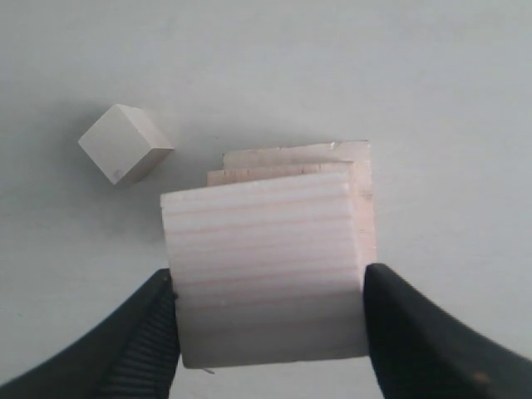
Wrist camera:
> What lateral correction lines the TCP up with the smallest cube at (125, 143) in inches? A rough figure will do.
4 inches left
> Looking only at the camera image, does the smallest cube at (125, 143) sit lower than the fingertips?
no
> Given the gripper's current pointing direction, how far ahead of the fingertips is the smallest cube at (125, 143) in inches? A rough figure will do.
about 7 inches
